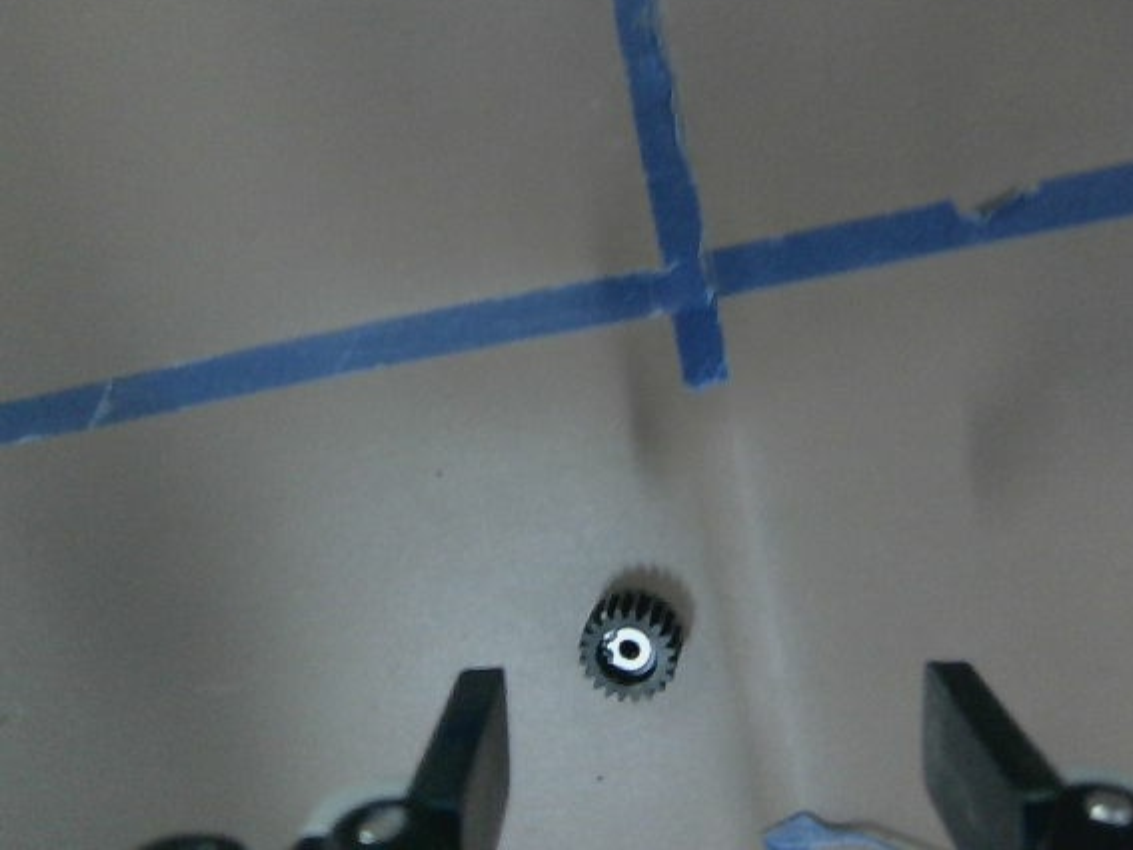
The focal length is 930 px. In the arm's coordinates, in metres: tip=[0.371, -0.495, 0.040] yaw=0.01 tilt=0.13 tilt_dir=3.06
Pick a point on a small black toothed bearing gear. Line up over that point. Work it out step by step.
Small black toothed bearing gear: at (632, 635)
Going straight down, the gripper lands at: (724, 611)
Error right in the image ~ -0.020 m
Error up in the image ~ -0.003 m
Image right, in the arm's axes = (cos(yaw), sin(yaw)) = (cos(0.01), sin(0.01)) = (1.000, 0.010)
Image up, in the arm's axes = (-sin(yaw), cos(yaw)) = (-0.010, 1.000)
Move = error right * image right + error up * image up = -0.020 * (1.000, 0.010) + (-0.003) * (-0.010, 1.000) = (-0.020, -0.003) m
Target = tip + move = (0.371, -0.495) + (-0.020, -0.003) = (0.351, -0.498) m
Length of the move = sqrt((-0.020)**2 + (-0.003)**2) = 0.02022 m
Lined up already (within 0.02 m)? 0.02022 >= 0.02, so no
